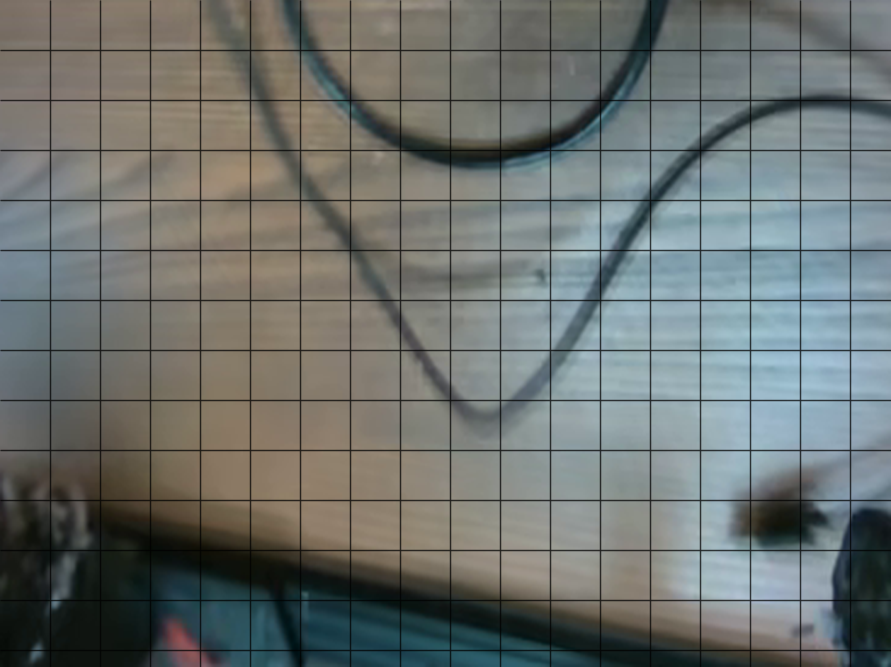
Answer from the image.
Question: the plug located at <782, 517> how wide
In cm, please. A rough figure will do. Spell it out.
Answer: three centimetres

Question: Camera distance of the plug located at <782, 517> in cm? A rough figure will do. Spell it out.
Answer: twenty-seven centimetres

